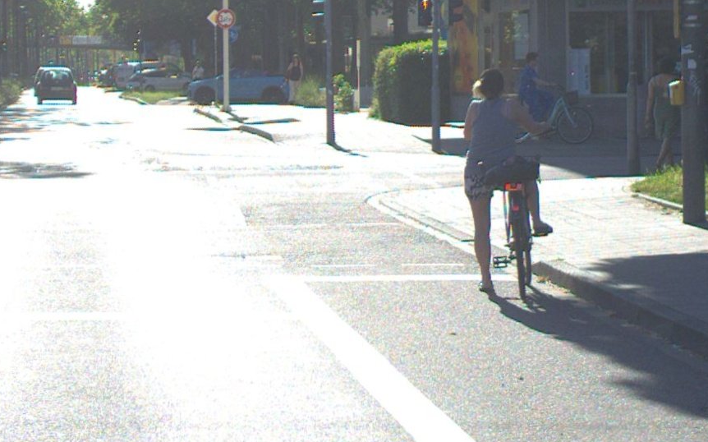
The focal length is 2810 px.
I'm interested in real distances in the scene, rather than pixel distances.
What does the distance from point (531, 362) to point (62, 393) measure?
2800mm

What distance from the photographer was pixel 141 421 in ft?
40.6

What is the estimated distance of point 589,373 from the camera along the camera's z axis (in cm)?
1451

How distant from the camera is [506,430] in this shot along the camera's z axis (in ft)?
40.4

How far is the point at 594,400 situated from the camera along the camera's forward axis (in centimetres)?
1337

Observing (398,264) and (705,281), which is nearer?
(705,281)

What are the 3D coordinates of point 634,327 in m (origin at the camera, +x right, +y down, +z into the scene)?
(1.68, 0.63, 16.93)

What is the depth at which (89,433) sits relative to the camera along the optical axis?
1198 cm

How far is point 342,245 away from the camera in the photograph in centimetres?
2348

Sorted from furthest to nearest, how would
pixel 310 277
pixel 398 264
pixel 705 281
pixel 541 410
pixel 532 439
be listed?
pixel 398 264 → pixel 310 277 → pixel 705 281 → pixel 541 410 → pixel 532 439

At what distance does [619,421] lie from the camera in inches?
499

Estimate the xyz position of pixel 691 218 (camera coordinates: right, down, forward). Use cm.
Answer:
(296, -2, 2478)

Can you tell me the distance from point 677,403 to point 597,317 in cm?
427

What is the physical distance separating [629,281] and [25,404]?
6.64 m

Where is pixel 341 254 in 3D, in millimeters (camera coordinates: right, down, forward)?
(-99, 265, 22627)

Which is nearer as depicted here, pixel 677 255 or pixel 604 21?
pixel 677 255

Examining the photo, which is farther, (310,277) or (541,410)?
(310,277)

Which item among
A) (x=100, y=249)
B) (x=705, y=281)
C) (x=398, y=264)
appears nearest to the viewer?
(x=705, y=281)

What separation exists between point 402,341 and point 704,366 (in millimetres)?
1899

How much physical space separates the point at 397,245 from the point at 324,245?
61cm

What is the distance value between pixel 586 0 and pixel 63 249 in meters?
33.7

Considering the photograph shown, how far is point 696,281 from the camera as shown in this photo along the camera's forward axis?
18714mm

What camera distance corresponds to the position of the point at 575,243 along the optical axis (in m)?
23.1
